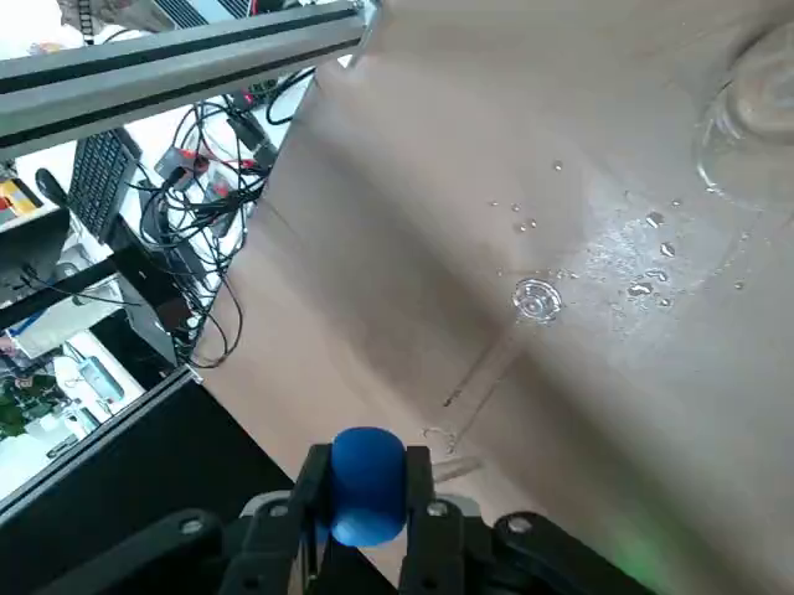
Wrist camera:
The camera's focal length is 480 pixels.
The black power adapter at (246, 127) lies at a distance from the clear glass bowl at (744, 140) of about 60.4 cm.
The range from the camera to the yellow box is 136.7 cm.
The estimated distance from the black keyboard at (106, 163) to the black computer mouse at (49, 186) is 40.7 cm.
